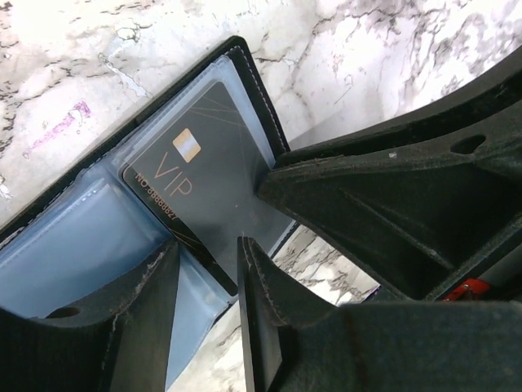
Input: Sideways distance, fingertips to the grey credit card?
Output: Left by 0.5 cm
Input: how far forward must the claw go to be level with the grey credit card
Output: 2.0 cm
